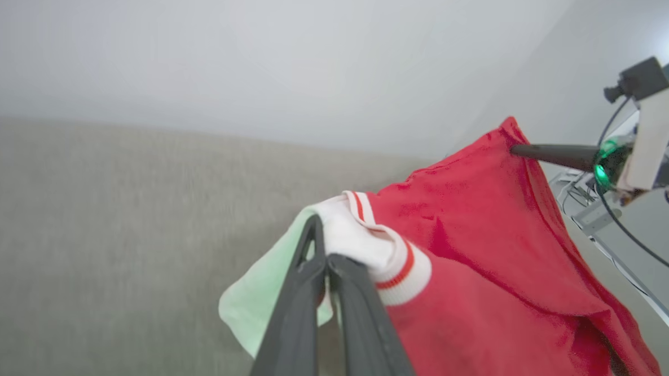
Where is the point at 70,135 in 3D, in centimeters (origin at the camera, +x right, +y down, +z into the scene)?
(-24.8, -5.0, 24.5)

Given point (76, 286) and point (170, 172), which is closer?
point (76, 286)

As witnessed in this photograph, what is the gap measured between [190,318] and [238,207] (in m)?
0.101

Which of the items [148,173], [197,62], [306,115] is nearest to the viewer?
[148,173]

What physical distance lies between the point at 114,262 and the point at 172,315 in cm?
5.6

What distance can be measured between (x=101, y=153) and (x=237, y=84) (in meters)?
0.207

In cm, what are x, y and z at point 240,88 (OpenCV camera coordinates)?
(-13.9, -14.6, 40.1)

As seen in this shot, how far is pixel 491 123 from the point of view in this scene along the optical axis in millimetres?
655

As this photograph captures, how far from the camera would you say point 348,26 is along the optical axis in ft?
1.276

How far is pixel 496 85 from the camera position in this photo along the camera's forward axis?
1.882 ft

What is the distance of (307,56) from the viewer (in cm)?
40.1

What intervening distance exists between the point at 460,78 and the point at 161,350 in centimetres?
58.5

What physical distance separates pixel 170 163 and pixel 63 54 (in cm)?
20.8

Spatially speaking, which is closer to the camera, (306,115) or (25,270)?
(25,270)

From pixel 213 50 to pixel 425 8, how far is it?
307mm

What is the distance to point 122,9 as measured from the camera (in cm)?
28.9

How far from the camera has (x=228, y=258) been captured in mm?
210

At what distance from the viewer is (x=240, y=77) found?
390 mm

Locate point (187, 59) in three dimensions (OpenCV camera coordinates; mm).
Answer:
(-192, -168, 350)

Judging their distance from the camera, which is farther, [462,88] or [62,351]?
[462,88]

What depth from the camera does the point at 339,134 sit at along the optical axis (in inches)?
20.80

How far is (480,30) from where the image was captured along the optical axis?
0.462 metres

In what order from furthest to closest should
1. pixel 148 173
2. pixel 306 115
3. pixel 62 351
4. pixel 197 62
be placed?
pixel 306 115 → pixel 197 62 → pixel 148 173 → pixel 62 351
